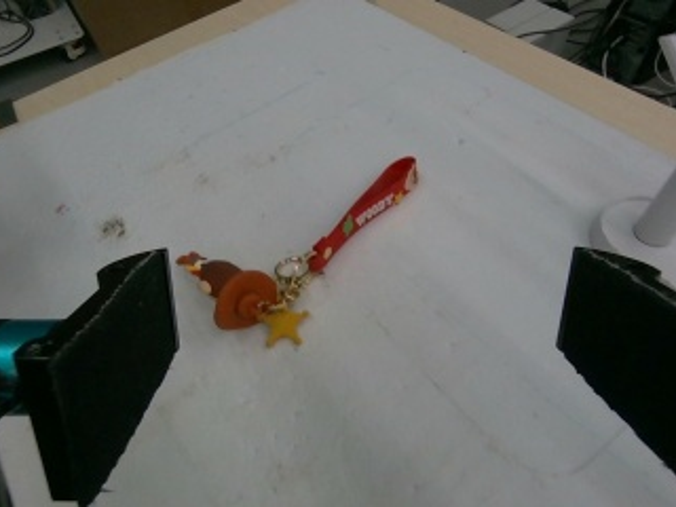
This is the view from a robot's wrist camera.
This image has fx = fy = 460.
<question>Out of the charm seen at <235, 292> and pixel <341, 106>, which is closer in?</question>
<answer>Looks like the charm seen at <235, 292>.</answer>
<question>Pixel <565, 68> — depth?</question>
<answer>40.0 cm or so.</answer>
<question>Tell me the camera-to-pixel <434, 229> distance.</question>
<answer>Roughly 30.1 cm from the viewpoint.</answer>
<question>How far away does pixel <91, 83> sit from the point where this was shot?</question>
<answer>Roughly 45.6 cm from the viewpoint.</answer>
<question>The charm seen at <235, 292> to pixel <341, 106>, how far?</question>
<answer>I get 20.6 cm.</answer>
